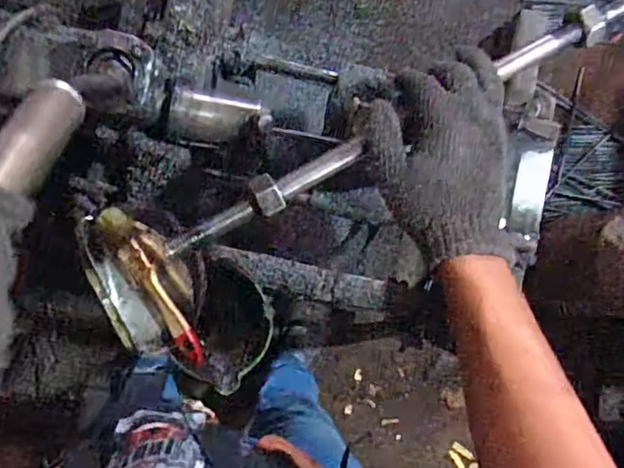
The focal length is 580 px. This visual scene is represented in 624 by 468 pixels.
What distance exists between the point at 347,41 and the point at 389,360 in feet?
2.456

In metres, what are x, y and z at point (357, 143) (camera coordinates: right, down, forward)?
(0.035, -0.070, 0.448)

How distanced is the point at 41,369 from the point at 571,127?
4.423 feet

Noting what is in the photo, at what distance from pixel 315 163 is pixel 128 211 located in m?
0.241

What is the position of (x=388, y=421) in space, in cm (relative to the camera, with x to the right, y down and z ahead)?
(18.1, 44.1, 137.8)

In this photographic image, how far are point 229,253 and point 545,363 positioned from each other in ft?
1.441

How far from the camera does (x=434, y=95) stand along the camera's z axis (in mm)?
417

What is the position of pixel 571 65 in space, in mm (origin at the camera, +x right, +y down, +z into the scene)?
(653, -423, 1450)

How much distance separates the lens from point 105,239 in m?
0.587

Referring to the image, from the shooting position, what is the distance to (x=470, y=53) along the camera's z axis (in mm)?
455

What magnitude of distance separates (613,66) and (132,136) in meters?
1.365

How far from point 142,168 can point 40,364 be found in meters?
0.205

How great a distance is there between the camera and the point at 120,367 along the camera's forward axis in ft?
1.894

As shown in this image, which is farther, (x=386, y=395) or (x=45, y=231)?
(x=386, y=395)

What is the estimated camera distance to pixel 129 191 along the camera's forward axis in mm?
590

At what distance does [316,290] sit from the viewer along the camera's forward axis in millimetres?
740

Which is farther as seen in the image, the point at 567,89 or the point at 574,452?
the point at 567,89

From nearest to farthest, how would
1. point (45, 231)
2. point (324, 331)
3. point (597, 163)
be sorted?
point (45, 231)
point (324, 331)
point (597, 163)

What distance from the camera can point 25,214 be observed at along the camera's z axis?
0.266 m

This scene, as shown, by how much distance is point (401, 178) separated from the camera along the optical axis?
0.413 metres

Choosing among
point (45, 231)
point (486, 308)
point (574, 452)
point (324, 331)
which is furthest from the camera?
point (324, 331)

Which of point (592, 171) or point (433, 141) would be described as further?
point (592, 171)

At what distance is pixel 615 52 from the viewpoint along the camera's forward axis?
58.29 inches
